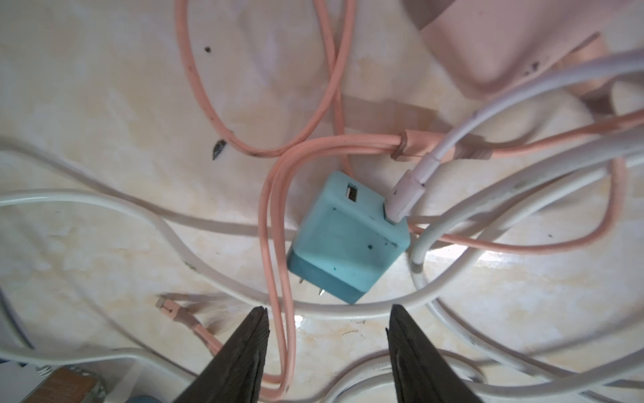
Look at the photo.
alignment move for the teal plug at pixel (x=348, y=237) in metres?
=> right: 0.010 m, then up: 0.033 m
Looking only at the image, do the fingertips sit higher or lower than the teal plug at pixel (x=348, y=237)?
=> lower
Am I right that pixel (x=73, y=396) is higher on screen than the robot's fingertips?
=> no
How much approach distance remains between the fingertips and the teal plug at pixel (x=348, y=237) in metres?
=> 0.010 m
